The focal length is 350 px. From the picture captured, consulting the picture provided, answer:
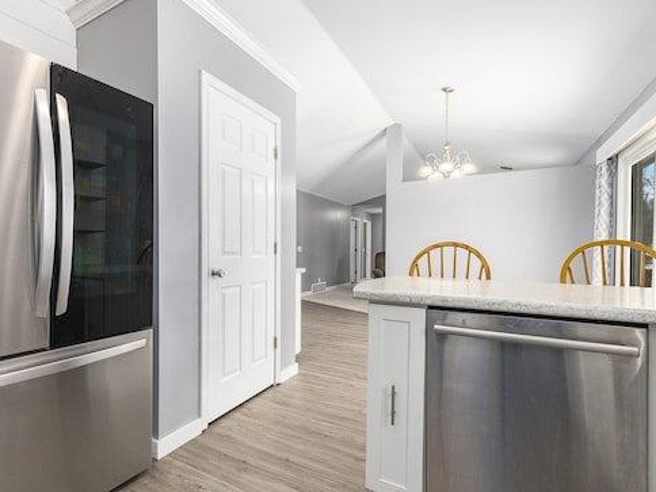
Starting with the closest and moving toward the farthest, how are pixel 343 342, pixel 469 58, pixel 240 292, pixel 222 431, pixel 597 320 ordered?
pixel 597 320, pixel 222 431, pixel 240 292, pixel 469 58, pixel 343 342

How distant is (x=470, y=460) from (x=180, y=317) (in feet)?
4.91

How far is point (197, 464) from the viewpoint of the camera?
1711 millimetres

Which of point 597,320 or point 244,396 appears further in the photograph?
point 244,396

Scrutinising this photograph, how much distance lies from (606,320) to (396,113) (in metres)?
4.61

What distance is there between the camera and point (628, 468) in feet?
3.76

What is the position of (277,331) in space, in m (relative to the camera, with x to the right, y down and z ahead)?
(-0.43, 0.69, 2.83)

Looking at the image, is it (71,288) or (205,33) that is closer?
(71,288)

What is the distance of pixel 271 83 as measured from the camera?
2.86 meters

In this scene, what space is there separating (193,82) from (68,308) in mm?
1442

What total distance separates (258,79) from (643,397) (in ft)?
8.93

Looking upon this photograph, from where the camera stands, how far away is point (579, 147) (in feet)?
18.7

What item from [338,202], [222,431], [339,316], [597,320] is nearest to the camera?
[597,320]

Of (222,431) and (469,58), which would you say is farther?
(469,58)

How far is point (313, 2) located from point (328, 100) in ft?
6.07

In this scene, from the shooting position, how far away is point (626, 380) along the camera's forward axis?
1.14 metres

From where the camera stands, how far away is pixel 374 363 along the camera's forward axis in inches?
56.0

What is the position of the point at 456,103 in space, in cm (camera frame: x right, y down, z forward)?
(149, -170, 451)

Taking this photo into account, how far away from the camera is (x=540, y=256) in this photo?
5.04 meters

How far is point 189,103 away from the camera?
199cm

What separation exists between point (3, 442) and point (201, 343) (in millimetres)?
1031

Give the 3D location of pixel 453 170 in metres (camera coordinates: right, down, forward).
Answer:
(1.57, -0.97, 4.82)

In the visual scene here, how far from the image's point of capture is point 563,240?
4949 millimetres
